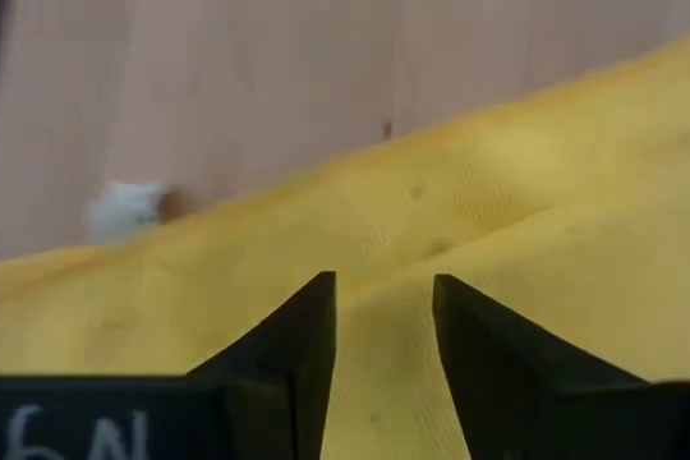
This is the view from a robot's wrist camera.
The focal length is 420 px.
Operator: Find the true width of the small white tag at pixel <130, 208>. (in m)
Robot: 0.017
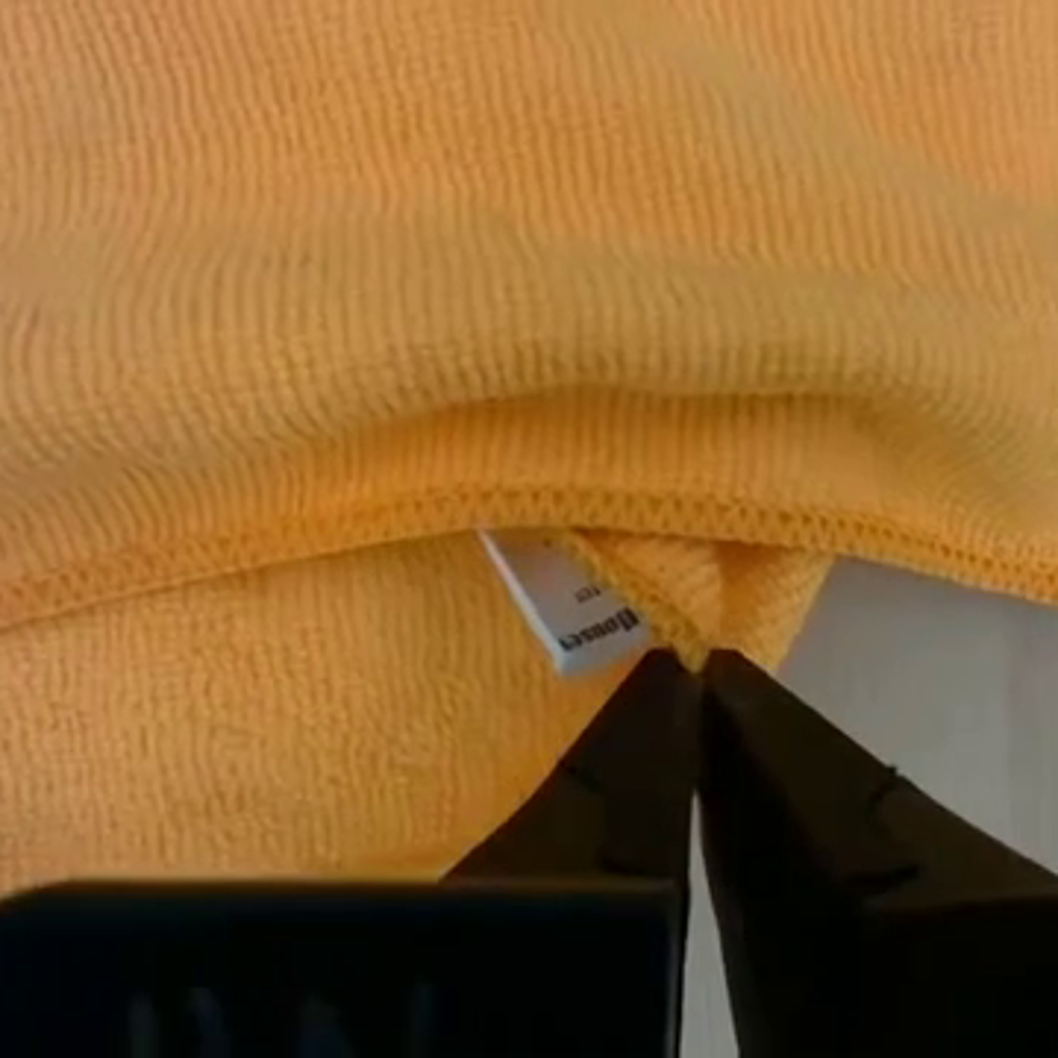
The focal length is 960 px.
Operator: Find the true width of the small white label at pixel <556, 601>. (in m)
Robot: 0.010
